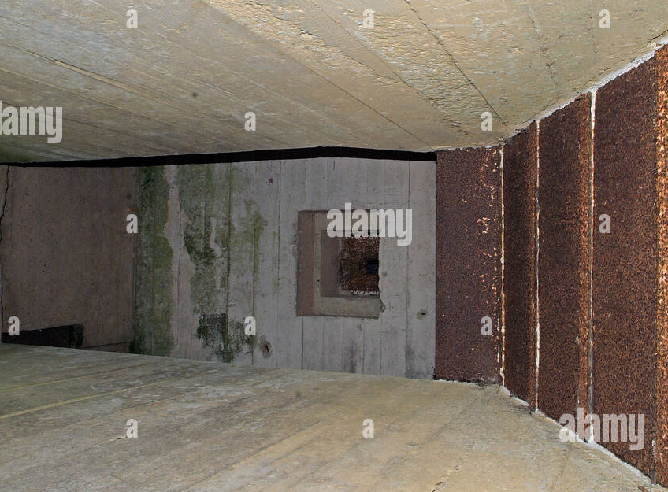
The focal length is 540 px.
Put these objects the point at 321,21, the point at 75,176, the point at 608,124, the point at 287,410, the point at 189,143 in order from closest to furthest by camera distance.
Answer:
the point at 321,21, the point at 608,124, the point at 287,410, the point at 189,143, the point at 75,176

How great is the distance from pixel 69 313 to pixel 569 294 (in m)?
5.56

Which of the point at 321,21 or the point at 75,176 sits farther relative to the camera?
the point at 75,176

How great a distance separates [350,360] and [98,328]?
3155 millimetres

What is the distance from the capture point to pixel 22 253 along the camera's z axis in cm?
572

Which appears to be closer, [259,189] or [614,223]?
[614,223]

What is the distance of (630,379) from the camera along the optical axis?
2.11m

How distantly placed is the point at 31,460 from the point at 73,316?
430 cm

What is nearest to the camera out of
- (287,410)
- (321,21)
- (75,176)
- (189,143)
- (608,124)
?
(321,21)

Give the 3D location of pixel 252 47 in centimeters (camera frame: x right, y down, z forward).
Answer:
(-32, -79, 220)

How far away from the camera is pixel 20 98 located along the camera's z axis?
3.10m

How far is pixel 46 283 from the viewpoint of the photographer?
236 inches

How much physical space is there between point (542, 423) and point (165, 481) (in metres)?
1.91

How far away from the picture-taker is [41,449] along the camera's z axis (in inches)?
98.0

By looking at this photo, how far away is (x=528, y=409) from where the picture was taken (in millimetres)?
3050

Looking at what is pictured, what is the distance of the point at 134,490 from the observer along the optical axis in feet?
6.64

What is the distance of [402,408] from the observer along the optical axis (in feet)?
10.2

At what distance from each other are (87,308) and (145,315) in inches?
29.9

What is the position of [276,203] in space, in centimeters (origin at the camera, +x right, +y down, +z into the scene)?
(-65, -49, 625)

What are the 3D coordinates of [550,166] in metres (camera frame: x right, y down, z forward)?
(1.19, -0.44, 2.88)

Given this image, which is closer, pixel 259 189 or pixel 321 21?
pixel 321 21

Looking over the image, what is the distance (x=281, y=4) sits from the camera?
5.97 feet

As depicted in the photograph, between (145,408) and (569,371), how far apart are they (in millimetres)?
2380
